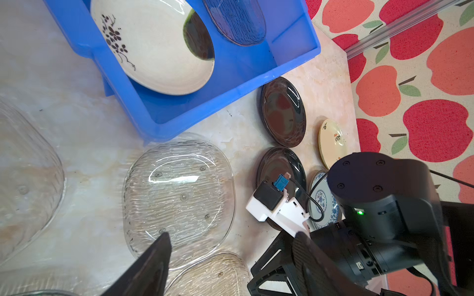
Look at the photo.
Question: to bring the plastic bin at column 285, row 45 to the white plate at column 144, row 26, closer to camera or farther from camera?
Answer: closer

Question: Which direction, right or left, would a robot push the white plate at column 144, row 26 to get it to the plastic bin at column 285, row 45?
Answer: right

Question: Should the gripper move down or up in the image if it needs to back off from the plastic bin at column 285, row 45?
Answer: down

